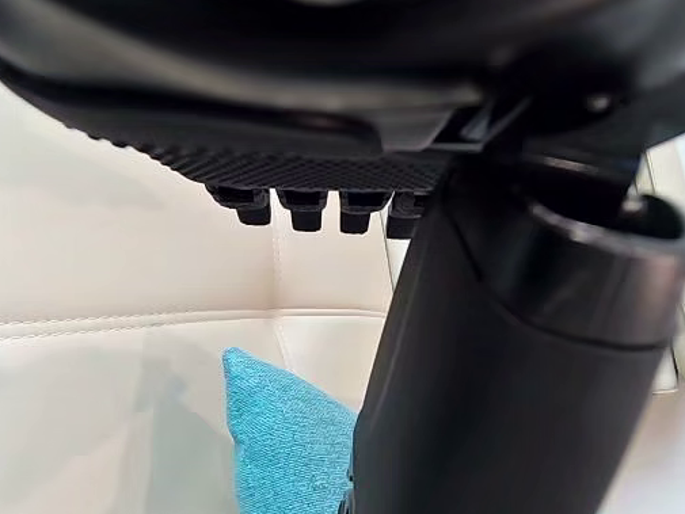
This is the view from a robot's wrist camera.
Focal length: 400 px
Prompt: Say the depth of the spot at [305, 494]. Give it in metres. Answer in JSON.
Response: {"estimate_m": 0.200}

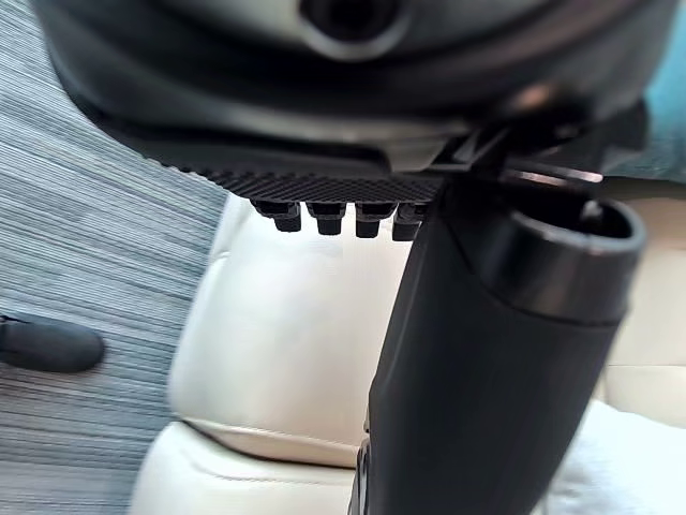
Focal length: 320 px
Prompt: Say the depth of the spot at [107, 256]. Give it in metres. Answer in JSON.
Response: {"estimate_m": 0.520}

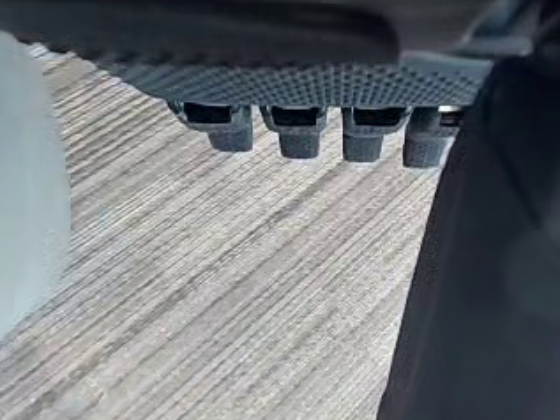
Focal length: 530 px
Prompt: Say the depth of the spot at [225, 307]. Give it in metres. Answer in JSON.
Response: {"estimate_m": 0.635}

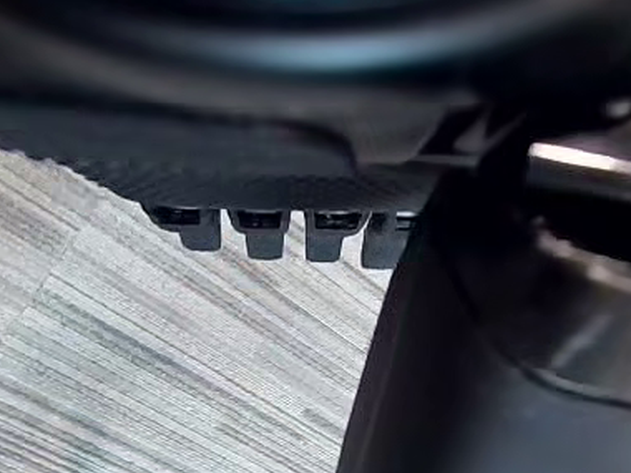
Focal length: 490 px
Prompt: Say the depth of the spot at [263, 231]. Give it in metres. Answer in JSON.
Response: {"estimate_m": 0.117}

